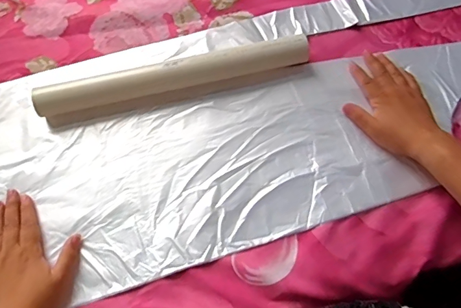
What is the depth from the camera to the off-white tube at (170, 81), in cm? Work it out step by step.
Edges: (33, 104), (308, 46)
True size across the view ≈ 36.8 cm
Apparent size = √((308 - 33)² + (104 - 46)²) = 281 px
Focal length ≈ 410 px
Depth = focal length × true size / apparent size = 410 × 36.8 / 281 = 53.7 cm
